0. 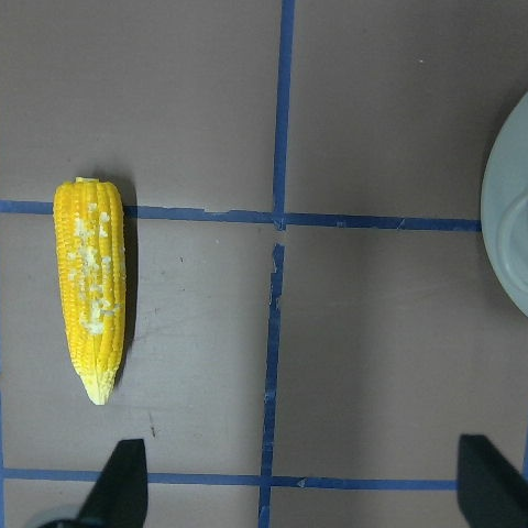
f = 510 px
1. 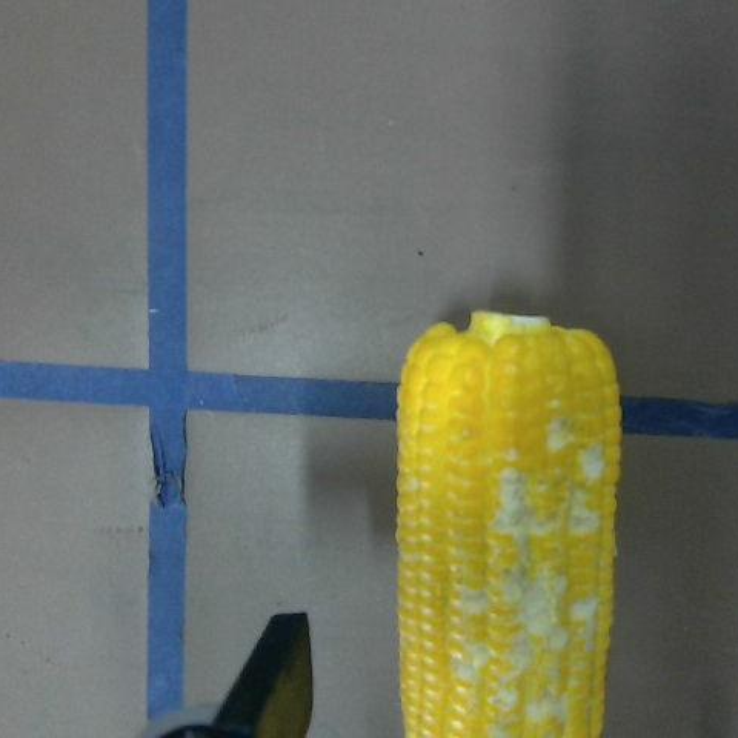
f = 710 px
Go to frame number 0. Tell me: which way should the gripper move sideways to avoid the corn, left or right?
Right.

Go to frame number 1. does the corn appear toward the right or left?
Right.

